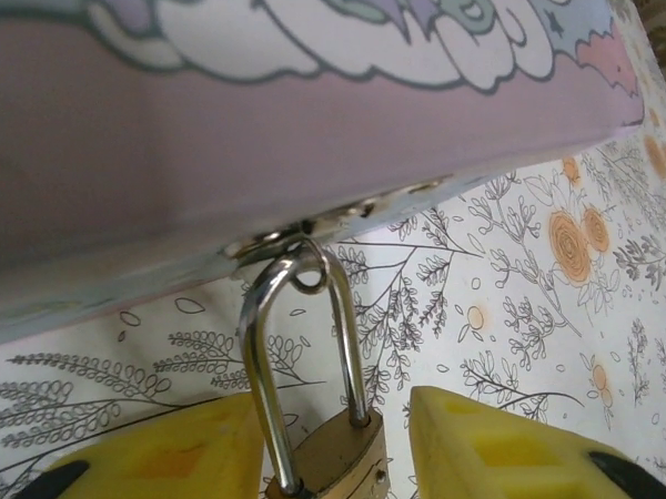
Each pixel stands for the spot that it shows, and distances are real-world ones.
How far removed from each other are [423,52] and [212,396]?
0.273 feet

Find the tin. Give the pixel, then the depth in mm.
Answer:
[193, 119], 29 mm

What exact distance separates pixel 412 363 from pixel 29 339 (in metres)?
0.10

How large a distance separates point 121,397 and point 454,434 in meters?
0.07

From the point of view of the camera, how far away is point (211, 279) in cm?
10.2

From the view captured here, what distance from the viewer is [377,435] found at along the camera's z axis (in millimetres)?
95

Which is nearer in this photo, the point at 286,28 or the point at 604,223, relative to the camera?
the point at 286,28

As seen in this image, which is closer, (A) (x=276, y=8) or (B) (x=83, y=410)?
(A) (x=276, y=8)

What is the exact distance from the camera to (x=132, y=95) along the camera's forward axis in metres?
0.03

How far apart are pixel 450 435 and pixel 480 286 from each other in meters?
0.11

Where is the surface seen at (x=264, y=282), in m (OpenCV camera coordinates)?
(-0.010, 0.005, 0.066)

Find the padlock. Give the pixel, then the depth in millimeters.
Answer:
(335, 474), 87 millimeters

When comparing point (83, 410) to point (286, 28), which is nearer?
point (286, 28)

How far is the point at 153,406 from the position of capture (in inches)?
3.54

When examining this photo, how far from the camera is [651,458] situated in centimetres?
21.6

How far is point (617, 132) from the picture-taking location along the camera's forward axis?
8.6 centimetres

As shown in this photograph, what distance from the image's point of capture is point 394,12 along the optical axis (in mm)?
47

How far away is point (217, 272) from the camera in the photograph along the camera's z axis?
8.8cm

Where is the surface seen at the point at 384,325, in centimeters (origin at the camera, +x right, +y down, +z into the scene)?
(1.6, 2.4, 13.4)
